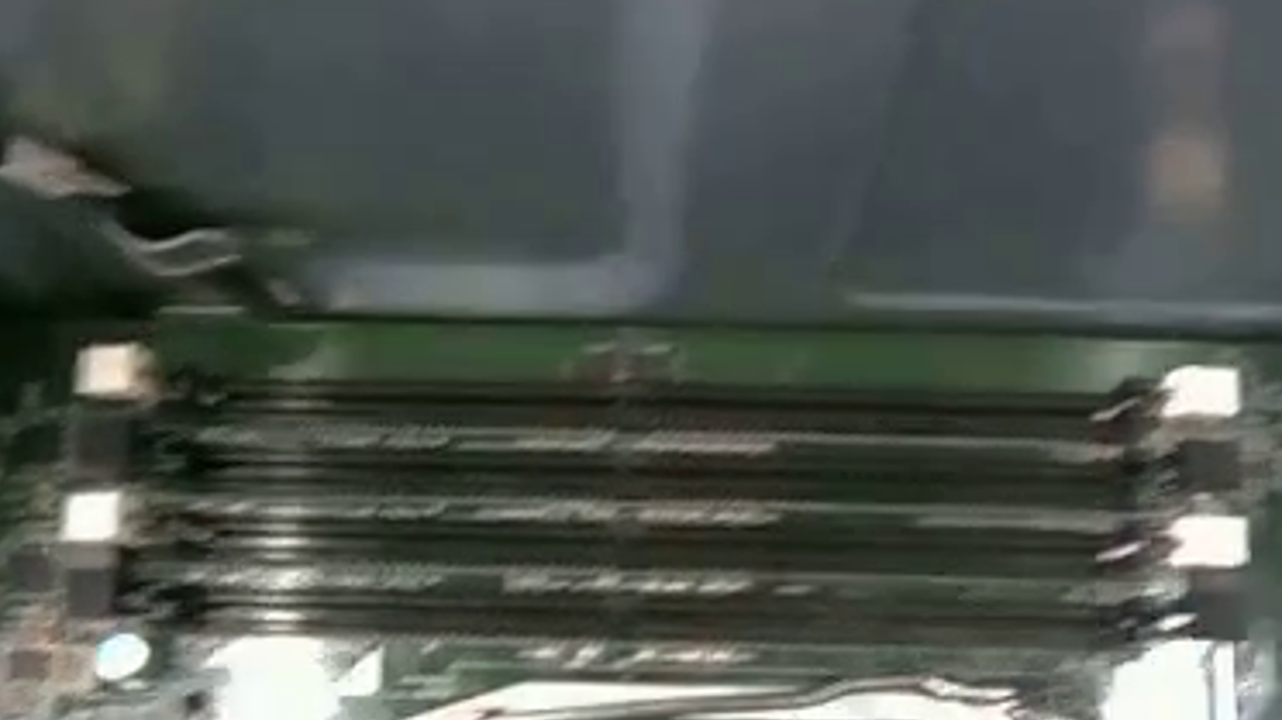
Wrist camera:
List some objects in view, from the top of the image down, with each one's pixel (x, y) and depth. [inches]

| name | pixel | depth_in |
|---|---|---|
| black memory slot | [766, 411] | 7.9 |
| black memory slot | [721, 480] | 7.9 |
| black memory slot | [1083, 539] | 7.7 |
| black memory slot | [511, 618] | 7.7 |

